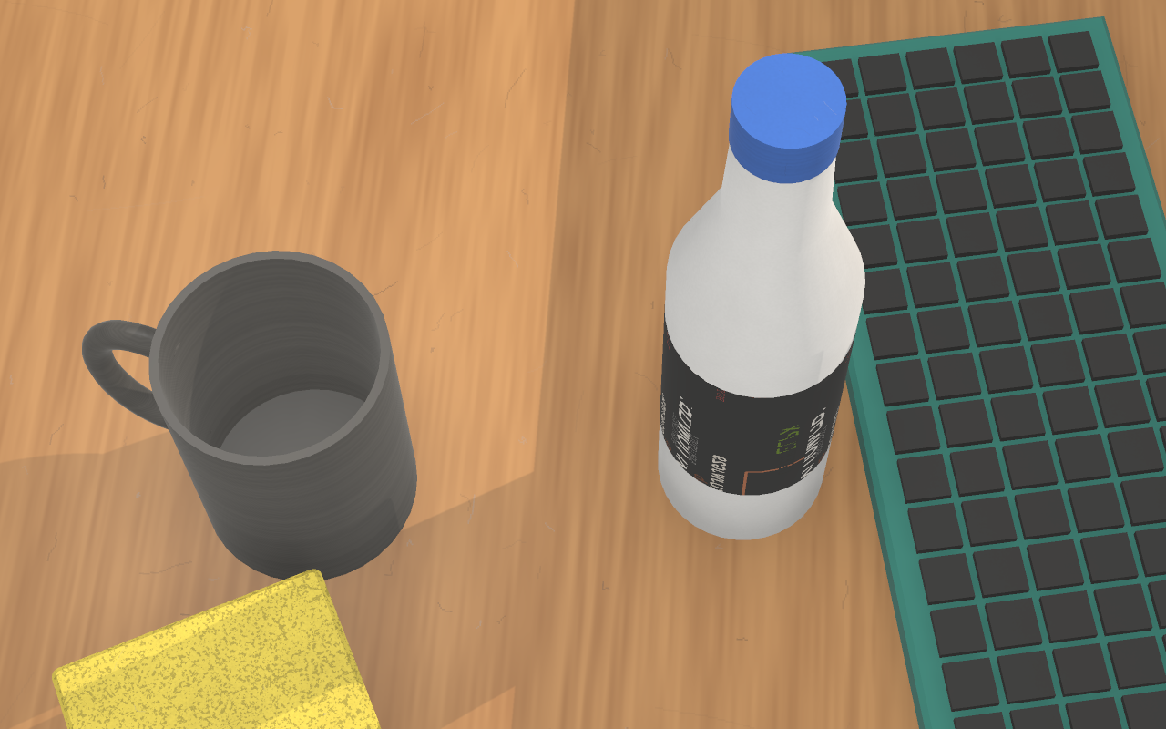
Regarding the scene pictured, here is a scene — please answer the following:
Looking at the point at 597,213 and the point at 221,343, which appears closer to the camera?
the point at 221,343

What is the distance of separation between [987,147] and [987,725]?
228 millimetres

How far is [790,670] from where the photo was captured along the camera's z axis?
70.6cm

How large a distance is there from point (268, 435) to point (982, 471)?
0.841 feet

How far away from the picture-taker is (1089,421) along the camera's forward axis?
729mm

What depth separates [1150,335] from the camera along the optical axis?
2.441ft

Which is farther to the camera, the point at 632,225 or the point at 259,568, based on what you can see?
the point at 632,225

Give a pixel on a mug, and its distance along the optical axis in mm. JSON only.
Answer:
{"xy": [276, 393], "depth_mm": 750}

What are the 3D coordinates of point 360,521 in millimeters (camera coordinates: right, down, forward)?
(-76, 53, 695)

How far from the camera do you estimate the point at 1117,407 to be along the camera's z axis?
0.731m

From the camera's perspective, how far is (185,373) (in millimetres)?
685

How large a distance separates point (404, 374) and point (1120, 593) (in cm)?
26.8

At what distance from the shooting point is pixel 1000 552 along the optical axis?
2.318 ft

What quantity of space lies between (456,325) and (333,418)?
59mm

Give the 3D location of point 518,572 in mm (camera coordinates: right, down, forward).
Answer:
(-23, 74, 724)

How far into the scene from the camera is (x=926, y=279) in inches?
29.76

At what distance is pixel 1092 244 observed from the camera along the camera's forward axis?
2.499 feet

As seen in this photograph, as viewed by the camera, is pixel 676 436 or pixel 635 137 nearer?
pixel 676 436
